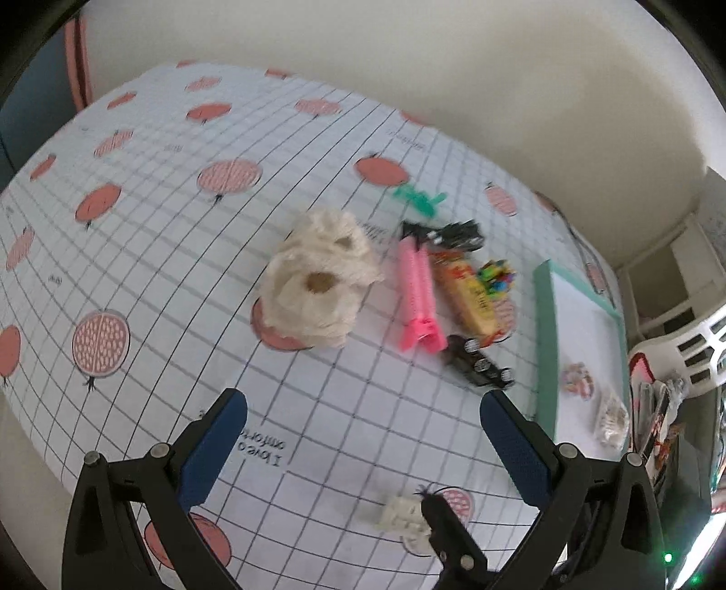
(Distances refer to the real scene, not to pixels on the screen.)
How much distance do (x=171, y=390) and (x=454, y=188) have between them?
0.391 meters

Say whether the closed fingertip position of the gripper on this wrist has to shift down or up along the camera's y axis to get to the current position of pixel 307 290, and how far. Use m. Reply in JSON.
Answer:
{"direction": "up", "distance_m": 0.050}

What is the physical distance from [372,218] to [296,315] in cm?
14.3

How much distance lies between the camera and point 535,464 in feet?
0.203

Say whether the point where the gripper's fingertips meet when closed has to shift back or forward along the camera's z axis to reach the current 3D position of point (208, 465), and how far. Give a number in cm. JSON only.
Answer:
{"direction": "back", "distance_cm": 6.3}

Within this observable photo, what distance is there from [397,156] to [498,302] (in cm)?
23.1

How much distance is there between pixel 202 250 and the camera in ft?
0.696

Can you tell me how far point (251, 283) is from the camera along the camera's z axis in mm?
214

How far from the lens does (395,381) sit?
0.216m

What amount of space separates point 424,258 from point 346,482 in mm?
196

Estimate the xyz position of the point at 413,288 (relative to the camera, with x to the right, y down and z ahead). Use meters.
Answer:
(0.043, -0.020, 0.227)

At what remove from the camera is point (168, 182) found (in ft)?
0.749

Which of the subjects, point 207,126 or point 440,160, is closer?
point 207,126

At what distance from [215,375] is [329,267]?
11.3 centimetres

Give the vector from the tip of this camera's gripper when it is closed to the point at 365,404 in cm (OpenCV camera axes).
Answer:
(0.3, 3.4, 7.2)

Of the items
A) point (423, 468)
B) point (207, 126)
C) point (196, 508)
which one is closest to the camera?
point (196, 508)

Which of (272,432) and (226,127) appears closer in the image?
(272,432)

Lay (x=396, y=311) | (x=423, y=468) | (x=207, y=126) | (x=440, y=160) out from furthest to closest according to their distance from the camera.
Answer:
(x=440, y=160), (x=207, y=126), (x=396, y=311), (x=423, y=468)

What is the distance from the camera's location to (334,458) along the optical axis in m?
0.181

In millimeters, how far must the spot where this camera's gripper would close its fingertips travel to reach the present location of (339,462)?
89

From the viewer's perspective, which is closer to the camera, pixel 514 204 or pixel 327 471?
pixel 327 471

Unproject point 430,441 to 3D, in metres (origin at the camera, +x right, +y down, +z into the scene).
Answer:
(0.055, 0.103, 0.203)

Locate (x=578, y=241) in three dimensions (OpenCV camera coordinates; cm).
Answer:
(42.6, -14.0, 41.5)

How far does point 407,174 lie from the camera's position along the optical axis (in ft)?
1.060

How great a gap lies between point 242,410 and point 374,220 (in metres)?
0.227

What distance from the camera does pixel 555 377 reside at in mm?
232

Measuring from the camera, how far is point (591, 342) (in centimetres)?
30.8
